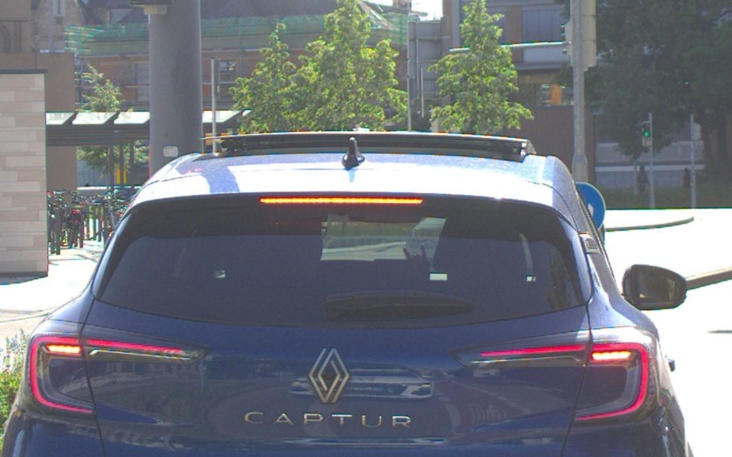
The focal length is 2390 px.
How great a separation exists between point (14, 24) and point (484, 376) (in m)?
66.3

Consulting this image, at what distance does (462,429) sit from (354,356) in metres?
0.30

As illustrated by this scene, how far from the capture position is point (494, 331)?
5.55 m

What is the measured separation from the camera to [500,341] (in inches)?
221

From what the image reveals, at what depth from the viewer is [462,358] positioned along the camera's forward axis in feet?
18.3

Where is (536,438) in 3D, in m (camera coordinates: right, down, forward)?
(0.40, 0.49, 5.58)

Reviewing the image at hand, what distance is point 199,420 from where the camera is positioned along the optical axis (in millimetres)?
5588

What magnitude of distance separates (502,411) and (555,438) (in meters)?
0.14

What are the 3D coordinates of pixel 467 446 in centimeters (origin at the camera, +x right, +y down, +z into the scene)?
(23, 50, 555)

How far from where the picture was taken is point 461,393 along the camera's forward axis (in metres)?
5.50

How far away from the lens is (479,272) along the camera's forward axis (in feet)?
19.1

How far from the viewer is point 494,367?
553 centimetres

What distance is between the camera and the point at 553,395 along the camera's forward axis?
219 inches

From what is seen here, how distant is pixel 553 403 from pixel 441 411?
265mm

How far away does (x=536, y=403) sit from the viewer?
5585mm

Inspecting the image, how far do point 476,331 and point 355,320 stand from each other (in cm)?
28

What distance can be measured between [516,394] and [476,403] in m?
0.10

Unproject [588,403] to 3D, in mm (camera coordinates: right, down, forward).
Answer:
(521, 407, 5614)
